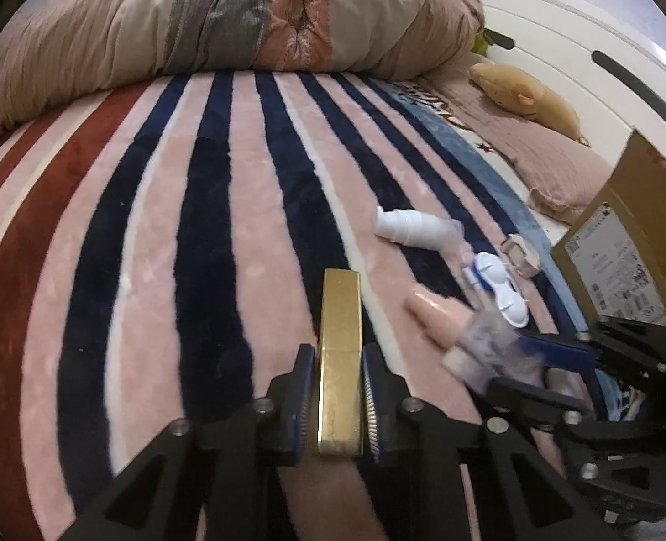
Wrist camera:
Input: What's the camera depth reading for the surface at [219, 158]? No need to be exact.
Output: about 201 mm
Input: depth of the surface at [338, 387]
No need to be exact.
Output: about 105 mm
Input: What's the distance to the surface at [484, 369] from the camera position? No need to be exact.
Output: about 123 mm
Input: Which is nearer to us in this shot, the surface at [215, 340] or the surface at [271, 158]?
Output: the surface at [215, 340]
